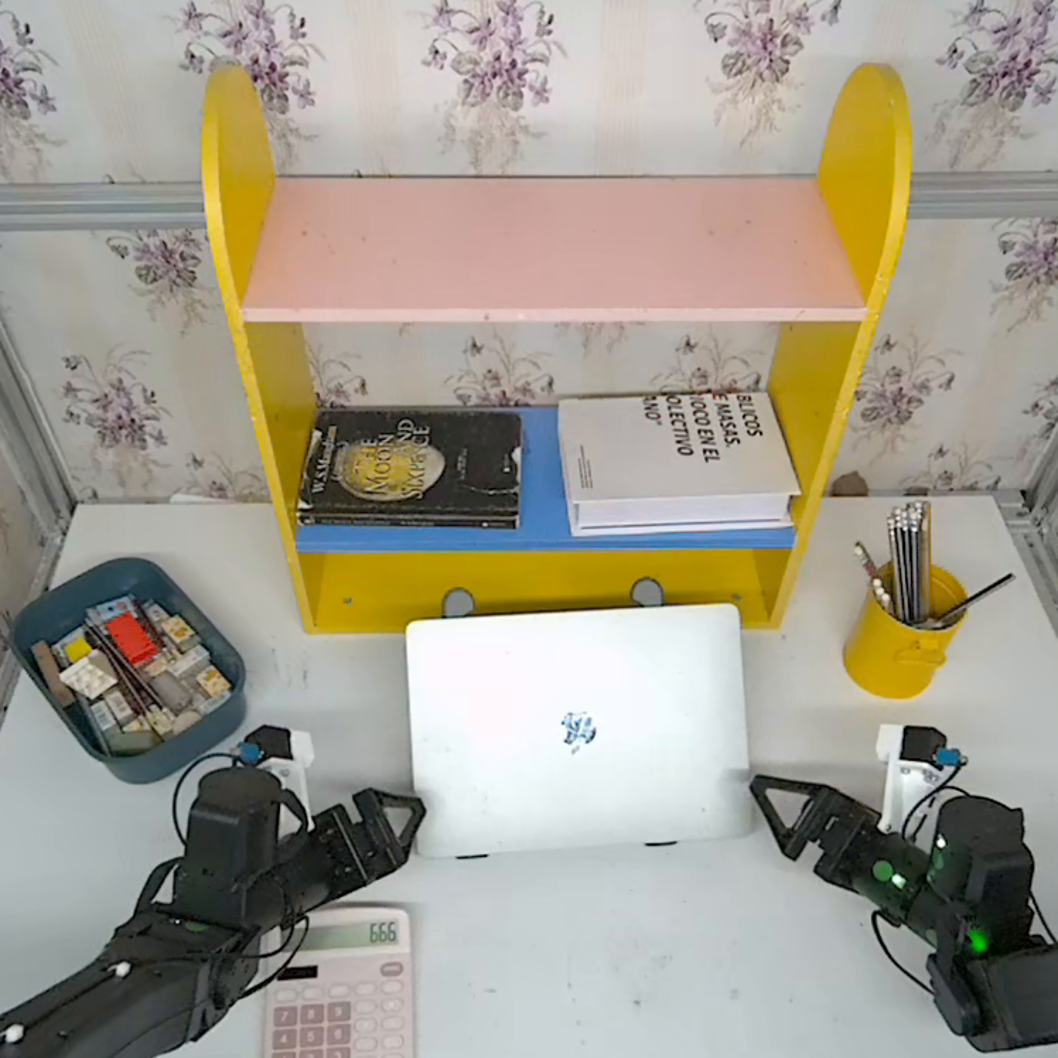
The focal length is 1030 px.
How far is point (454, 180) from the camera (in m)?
0.980
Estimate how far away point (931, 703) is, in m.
1.060
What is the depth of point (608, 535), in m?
0.995
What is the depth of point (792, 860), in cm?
82.2
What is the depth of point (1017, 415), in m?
1.206
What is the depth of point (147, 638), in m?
1.069
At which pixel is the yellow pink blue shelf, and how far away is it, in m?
(297, 253), 0.852 m
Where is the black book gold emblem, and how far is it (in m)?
(364, 467), 1.042 m
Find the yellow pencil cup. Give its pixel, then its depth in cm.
(891, 657), 100.1 cm
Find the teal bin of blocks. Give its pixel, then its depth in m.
(129, 659), 1.044 m
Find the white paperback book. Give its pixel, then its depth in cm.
(625, 464), 101.1 cm
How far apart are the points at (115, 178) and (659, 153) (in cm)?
51.4
